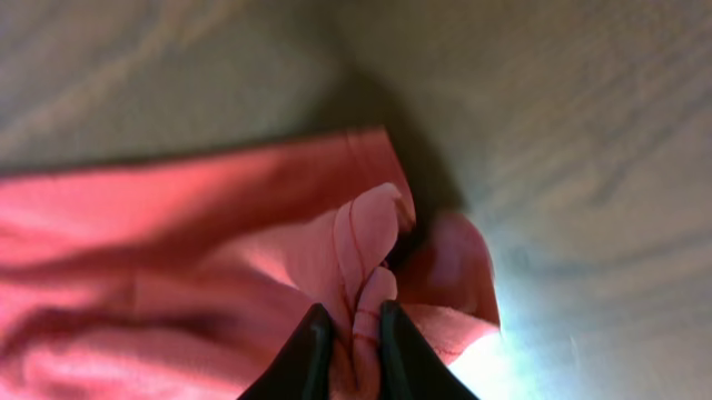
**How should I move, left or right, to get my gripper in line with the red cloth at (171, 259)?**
Pretty sure it's left.

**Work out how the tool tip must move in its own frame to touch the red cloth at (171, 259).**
Move the gripper 10.9 centimetres to the left, 5.2 centimetres down and 10.9 centimetres forward.

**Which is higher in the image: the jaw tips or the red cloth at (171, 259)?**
In the image, the red cloth at (171, 259) appears higher than the jaw tips.

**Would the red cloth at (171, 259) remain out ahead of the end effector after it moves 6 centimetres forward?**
yes

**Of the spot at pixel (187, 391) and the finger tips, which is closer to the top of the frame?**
The finger tips are closer to the top edge than the spot at pixel (187, 391).

